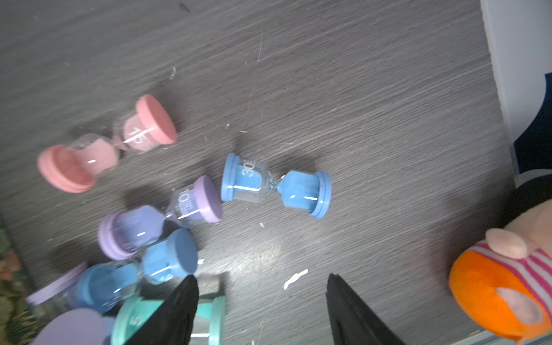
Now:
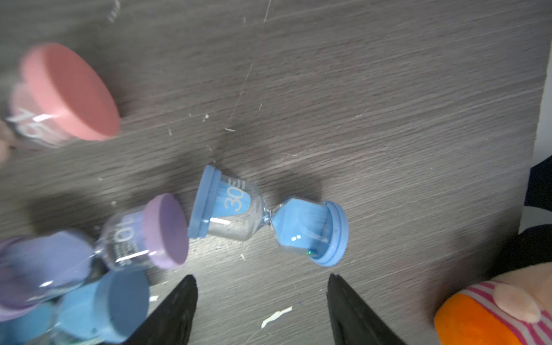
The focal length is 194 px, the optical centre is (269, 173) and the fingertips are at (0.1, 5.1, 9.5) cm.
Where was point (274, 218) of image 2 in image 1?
[278, 185]
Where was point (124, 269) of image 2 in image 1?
[184, 223]
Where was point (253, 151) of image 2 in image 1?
[261, 144]
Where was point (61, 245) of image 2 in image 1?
[146, 213]
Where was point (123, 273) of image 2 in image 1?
[183, 230]
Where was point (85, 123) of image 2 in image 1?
[164, 133]
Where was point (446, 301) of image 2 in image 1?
[455, 261]
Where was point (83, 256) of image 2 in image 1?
[159, 219]
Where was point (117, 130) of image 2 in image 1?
[177, 138]
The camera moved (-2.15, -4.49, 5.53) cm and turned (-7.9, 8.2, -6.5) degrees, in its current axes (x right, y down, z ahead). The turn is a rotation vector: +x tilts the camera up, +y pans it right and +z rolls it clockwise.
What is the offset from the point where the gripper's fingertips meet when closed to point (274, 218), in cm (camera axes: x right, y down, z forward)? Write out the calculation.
Same point in image 1: (278, 185)
Lens distortion: small
Without the rotation = (278, 185) rotated by (7.9, -8.2, 6.5) degrees = (250, 158)
Parallax in y = 158 − 218 = -60 px
Pixels from centre = 158 − 173 = -15 px
Depth = (focal length × move down − pixels from centre × move ahead) ÷ parallax = (194 × (-4.49) − (-15) × 5.53) ÷ (-60) = (-871.06 − (-82.95)) ÷ (-60) = -788.11 ÷ (-60) = 13.1 cm
Right of the camera ≈ 0.3 cm
Down from the camera ≈ 2.8 cm
Offset = (right, down, depth) − fingertips = (0.3, 2.8, 13.1) − (0.1, 5.1, 9.5) = (0.2, -2.3, 3.6) cm
Between the fingers? no
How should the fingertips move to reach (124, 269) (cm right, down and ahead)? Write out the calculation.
Same point in image 1: (184, 223)
Lens distortion: small
Without the rotation = (184, 223) rotated by (7.9, -8.2, 6.5) degrees = (147, 186)
Parallax in y = 186 − 269 = -83 px
Pixels from centre = 186 − 173 = 13 px
Depth = (focal length × move down − pixels from centre × move ahead) ÷ parallax = (194 × (-4.49) − 13 × 5.53) ÷ (-83) = (-871.06 − 71.89) ÷ (-83) = -942.95 ÷ (-83) = 11.4 cm
Right of the camera ≈ -8.6 cm
Down from the camera ≈ 5.3 cm
Offset = (right, down, depth) − fingertips = (-8.6, 5.3, 11.4) − (0.1, 5.1, 9.5) = (-8.7, 0.2, 1.9) cm
Between the fingers? no
